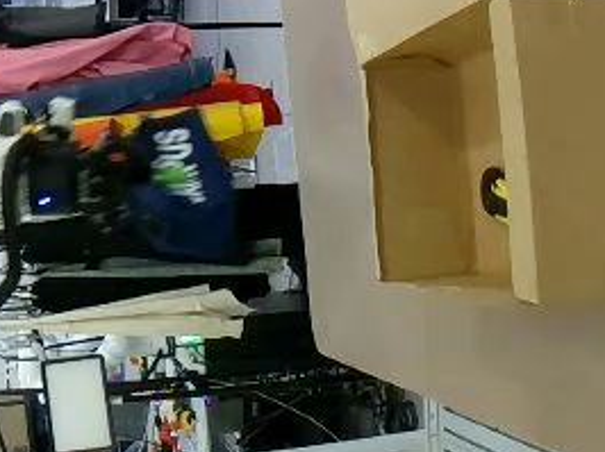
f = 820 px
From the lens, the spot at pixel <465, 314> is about 72 cm away.
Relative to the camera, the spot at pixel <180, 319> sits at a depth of 209 cm.
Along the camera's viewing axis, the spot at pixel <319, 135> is 105 cm out.
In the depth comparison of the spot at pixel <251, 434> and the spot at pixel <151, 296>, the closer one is the spot at pixel <151, 296>.
